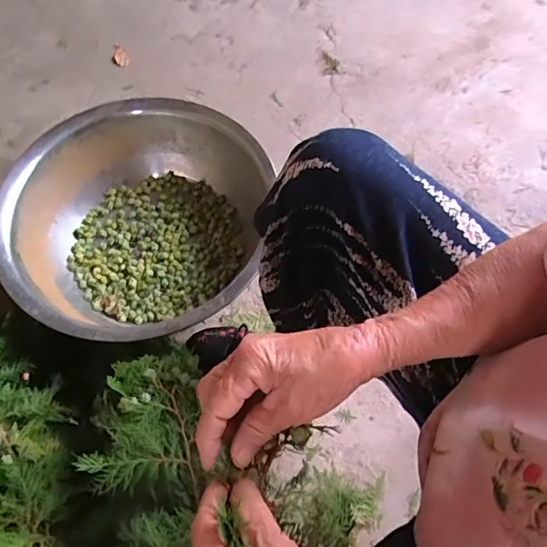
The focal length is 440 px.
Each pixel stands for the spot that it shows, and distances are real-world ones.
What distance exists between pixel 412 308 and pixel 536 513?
0.137m

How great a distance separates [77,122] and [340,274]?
0.586m

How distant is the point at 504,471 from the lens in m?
0.264

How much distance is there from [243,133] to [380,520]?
664 mm

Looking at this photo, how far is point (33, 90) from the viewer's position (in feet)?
3.330

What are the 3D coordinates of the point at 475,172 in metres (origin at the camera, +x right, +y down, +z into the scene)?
(0.426, -0.213, 0.928)

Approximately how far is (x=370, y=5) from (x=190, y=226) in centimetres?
74.2

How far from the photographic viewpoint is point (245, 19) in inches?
42.96

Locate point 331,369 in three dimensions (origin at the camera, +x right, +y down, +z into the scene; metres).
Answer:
(0.037, 0.061, 0.283)

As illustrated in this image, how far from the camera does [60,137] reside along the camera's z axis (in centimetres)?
76.4

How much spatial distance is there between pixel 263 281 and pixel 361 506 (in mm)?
387

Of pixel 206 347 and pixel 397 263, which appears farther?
pixel 206 347

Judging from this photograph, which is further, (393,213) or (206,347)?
(206,347)

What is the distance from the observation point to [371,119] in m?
1.011

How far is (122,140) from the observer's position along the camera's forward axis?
2.833 ft

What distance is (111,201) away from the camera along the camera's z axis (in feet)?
2.874

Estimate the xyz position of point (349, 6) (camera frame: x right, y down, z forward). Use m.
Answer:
(0.191, -0.668, 1.094)

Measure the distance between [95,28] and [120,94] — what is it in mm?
248

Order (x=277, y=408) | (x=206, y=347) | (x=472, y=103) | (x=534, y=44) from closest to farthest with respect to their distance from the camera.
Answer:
(x=277, y=408) → (x=206, y=347) → (x=472, y=103) → (x=534, y=44)

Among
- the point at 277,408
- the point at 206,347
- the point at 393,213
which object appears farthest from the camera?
the point at 206,347

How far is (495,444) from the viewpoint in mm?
283

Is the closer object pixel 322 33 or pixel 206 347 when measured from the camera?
pixel 206 347

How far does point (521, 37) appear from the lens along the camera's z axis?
42.84 inches
